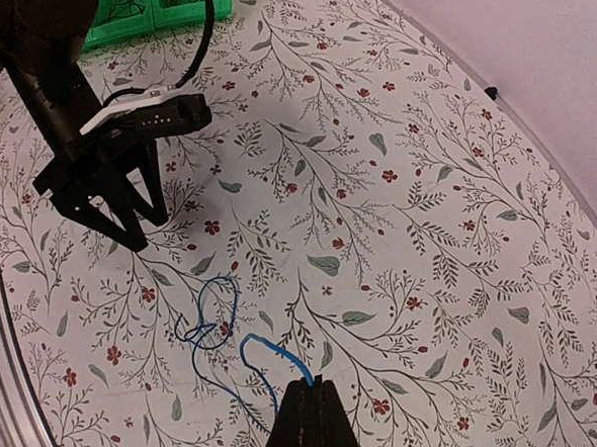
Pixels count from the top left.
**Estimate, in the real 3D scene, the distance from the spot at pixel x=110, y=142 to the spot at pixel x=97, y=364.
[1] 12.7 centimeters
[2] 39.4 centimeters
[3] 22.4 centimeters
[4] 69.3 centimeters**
[3] 22.4 centimeters

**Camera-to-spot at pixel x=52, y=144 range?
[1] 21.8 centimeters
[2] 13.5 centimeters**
[1] 21.8 centimeters

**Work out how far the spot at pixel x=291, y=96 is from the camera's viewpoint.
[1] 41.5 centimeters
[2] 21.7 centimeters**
[1] 41.5 centimeters

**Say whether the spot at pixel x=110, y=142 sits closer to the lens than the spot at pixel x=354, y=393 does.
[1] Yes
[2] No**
[1] Yes

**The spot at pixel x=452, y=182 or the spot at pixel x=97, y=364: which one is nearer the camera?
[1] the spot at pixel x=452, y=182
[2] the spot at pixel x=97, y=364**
[2] the spot at pixel x=97, y=364

